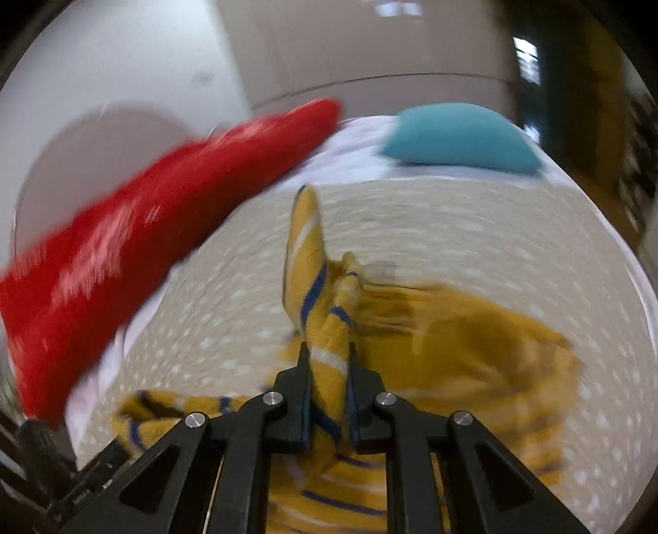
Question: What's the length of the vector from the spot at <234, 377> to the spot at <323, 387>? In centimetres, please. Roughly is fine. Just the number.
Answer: 23

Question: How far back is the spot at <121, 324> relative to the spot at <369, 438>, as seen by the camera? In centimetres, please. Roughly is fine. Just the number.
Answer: 34

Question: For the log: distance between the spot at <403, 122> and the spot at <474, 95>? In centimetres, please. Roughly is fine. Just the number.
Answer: 150

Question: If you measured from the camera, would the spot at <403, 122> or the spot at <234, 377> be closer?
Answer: spot at <234, 377>

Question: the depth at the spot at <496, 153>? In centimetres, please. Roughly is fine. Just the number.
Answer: 43

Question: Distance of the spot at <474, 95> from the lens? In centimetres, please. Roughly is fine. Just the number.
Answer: 123

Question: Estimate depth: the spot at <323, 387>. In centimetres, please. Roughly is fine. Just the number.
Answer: 9

